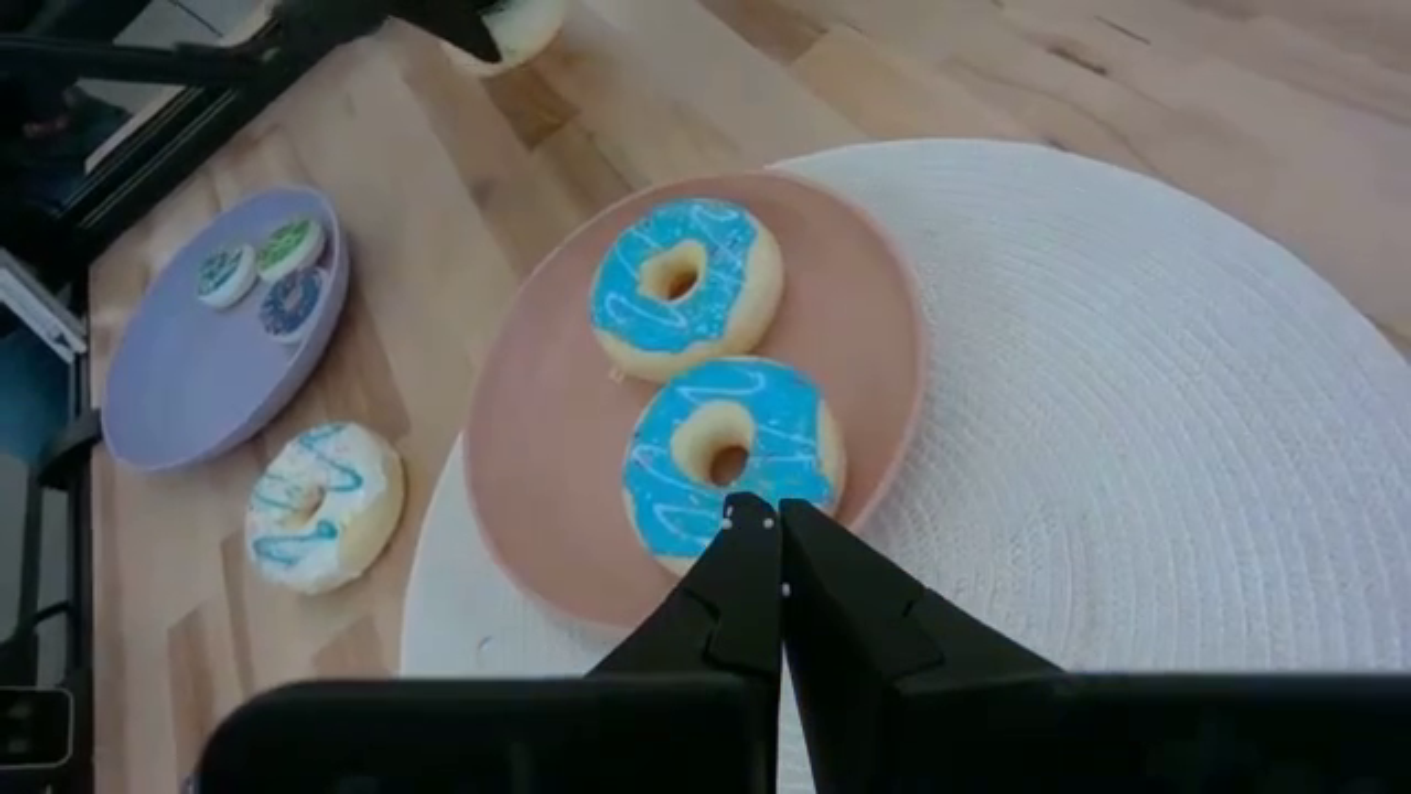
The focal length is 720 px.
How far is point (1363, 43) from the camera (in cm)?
25.3
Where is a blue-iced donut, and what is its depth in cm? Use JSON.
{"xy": [741, 400], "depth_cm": 25.3}
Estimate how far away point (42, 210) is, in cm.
58.0
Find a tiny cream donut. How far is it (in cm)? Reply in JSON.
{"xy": [331, 492], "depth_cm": 32.7}
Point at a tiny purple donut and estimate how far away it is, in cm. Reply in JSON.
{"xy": [292, 298], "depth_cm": 42.1}
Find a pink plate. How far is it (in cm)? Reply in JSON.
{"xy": [552, 422], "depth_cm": 31.8}
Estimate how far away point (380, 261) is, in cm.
43.7
